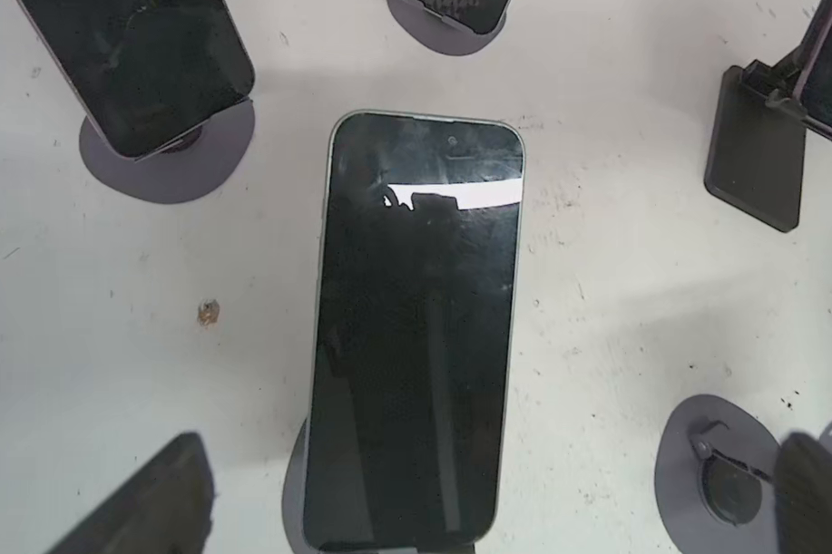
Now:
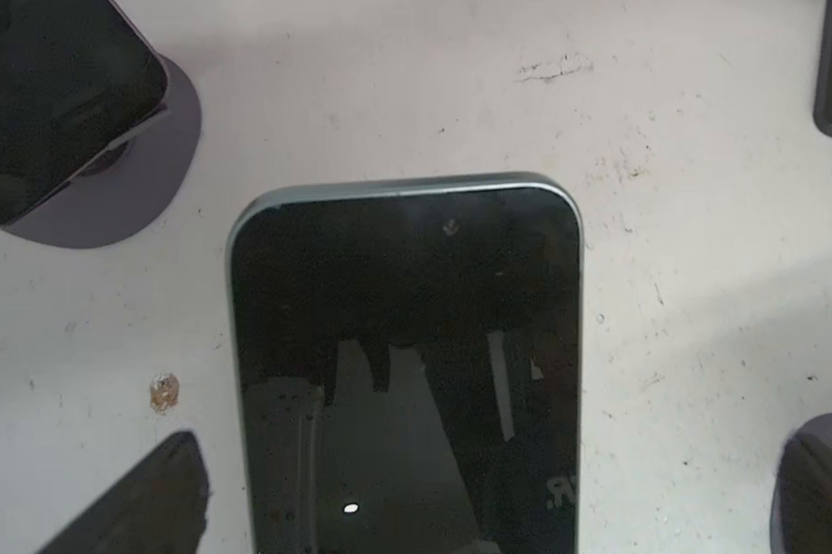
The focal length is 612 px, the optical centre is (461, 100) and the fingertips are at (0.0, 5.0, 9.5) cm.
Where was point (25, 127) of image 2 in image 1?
[166, 92]
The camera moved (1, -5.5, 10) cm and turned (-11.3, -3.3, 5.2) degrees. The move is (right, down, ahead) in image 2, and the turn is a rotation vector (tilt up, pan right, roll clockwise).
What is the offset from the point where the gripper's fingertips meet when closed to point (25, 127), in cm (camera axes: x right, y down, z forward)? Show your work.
In image 1: (166, 92)
Lens distortion: small
With the camera's turn undone = (166, 92) rotated by (11.3, 3.3, -5.2) degrees = (199, -3)
Shift in x = 199 - 25 = 174 px
Pixels from centre = 199 - 461 = -262 px
Depth = (focal length × move right - pixels from centre × move ahead) / shift = (612 × 1 - (-262) × 10) / 174 = (612 - (-2620)) / 174 = 3232 / 174 = 18.6 cm
Right of the camera ≈ -13.4 cm
Down from the camera ≈ 0.8 cm
From the fingertips = (right, down, depth) - fingertips = (-13.4, 0.8, 18.6) - (0.0, 5.0, 9.5) = (-13.4, -4.2, 9.1) cm
If I closed now, would that point be between the fingertips? no
